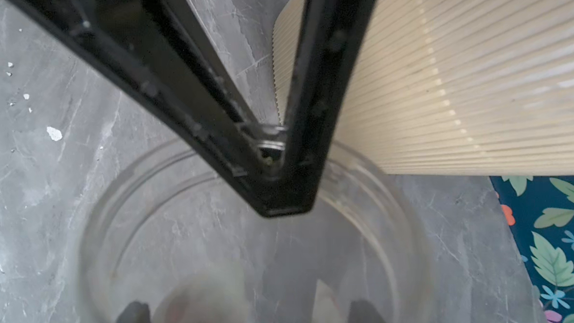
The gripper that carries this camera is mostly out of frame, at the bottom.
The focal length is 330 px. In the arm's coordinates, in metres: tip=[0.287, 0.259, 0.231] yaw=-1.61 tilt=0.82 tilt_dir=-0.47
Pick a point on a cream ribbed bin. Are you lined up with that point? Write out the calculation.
Cream ribbed bin: pixel (497, 83)
Going straight down, the gripper lands at: (241, 320)
Offset right in the image ≈ 0.124 m
Offset up in the image ≈ 0.085 m
Image right, in the arm's axes = (cos(yaw), sin(yaw)) = (cos(-1.61), sin(-1.61)) = (-0.039, -0.999)
Image up, in the arm's axes = (-sin(yaw), cos(yaw)) = (0.999, -0.039)
Move = offset right × image right + offset up × image up = 0.124 × (-0.039, -0.999) + 0.085 × (0.999, -0.039) = (0.080, -0.127) m
Target = tip + move = (0.287, 0.259) + (0.080, -0.127) = (0.367, 0.132) m
Length of the move = √(0.080² + (-0.127)²) = 0.150 m
Lined up (within 0.02 m)? 0.150 ≥ 0.02, so no
